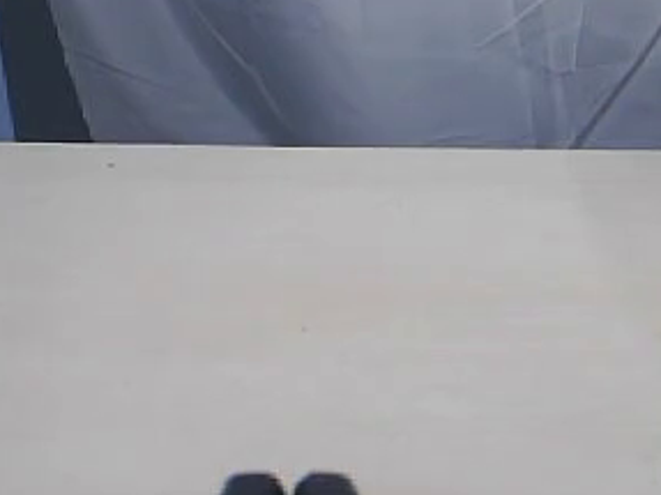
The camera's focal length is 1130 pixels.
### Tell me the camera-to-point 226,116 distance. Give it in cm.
Maybe 93.7 centimetres.

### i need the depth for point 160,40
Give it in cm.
Maybe 92.4 centimetres.

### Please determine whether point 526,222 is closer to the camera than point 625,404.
No.

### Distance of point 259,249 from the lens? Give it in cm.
Maybe 58.8 centimetres.

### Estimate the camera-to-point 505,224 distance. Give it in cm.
It's about 60.8 centimetres away.

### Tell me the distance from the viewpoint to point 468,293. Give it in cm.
Estimated at 54.5 centimetres.

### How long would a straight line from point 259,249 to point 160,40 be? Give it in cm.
Estimated: 39.1 centimetres.

